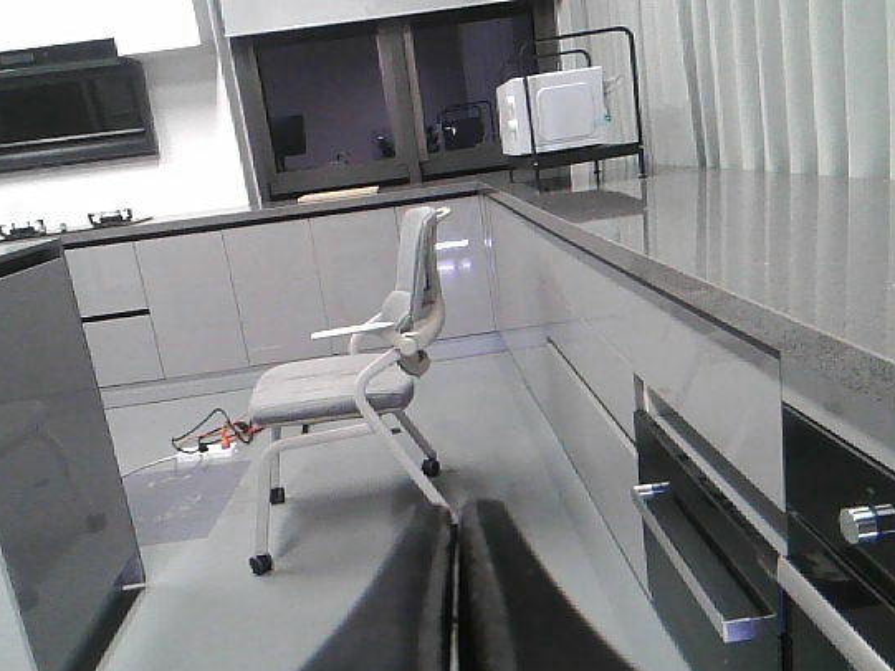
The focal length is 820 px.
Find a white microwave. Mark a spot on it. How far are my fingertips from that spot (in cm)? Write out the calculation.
Where the fingertips would meet: pixel (455, 563), depth ~ 12.0 cm
White microwave: pixel (569, 116), depth ~ 271.8 cm
Forward = object depth - fingertip depth = 271.8 - 12.0 = 259.8 cm
Right of the fingertips ~ 38.3 cm
Down from the fingertips ~ -83.3 cm
Total distance = sqrt(forward**2 + right**2 + down**2) = sqrt(259.8**2 + 38.3**2 + (-83.3)**2) = 275.5 cm
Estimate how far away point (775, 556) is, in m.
0.880
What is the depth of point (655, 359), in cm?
121.4
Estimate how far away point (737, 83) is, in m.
2.420
